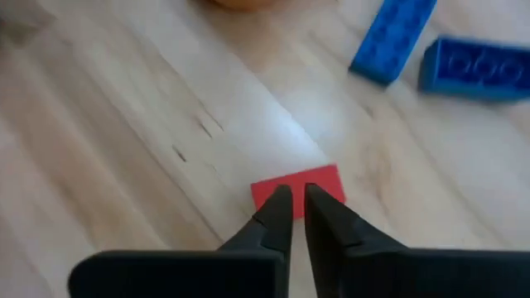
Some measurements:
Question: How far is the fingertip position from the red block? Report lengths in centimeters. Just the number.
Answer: 7.6

